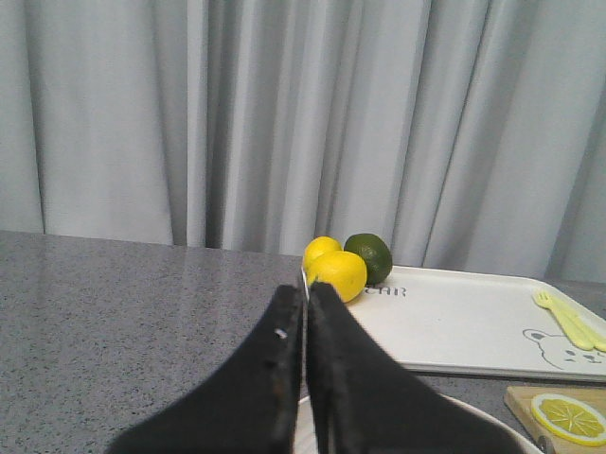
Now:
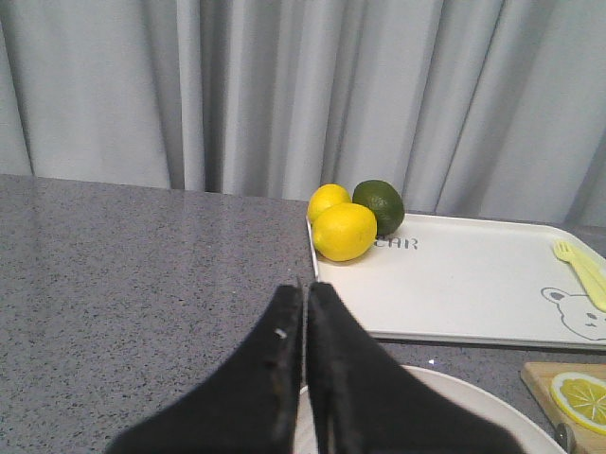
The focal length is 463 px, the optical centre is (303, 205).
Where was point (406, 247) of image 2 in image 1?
[395, 294]
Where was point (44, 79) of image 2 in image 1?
[64, 145]
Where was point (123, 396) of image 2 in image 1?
[132, 413]
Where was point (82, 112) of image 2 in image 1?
[97, 173]
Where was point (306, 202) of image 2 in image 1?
[300, 257]
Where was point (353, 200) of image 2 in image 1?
[345, 250]
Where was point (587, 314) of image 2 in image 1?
[566, 351]
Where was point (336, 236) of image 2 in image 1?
[329, 279]
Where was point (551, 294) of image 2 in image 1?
[532, 334]
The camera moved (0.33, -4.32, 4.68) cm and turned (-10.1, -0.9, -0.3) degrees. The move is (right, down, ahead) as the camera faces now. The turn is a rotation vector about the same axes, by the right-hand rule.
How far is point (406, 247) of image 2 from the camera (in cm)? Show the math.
In image 1: (395, 294)
Lens distortion: small
Without the rotation = (395, 294) rotated by (10.1, 0.9, 0.3) degrees = (401, 212)
Shift in y = 212 − 247 = -35 px
Pixels from centre = 212 − 205 = 7 px
Depth = (focal length × move down − pixels from centre × move ahead) / shift = (463 × (-4.32) − 7 × 4.68) / (-35) = (-2000.16 − 32.76) / (-35) = -2032.92 / (-35) = 58.1 cm
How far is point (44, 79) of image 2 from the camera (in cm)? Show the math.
In image 1: (64, 145)
Lens distortion: small
Without the rotation = (64, 145) rotated by (10.1, 0.9, 0.3) degrees = (64, 59)
Shift in x = 64 − 44 = 20 px
Pixels from centre = 64 − 303 = -239 px
Depth = (focal length × move right − pixels from centre × move ahead) / shift = (463 × 0.33 − (-239) × 4.68) / 20 = (152.79 − (-1118.52)) / 20 = 1271.31 / 20 = 63.6 cm
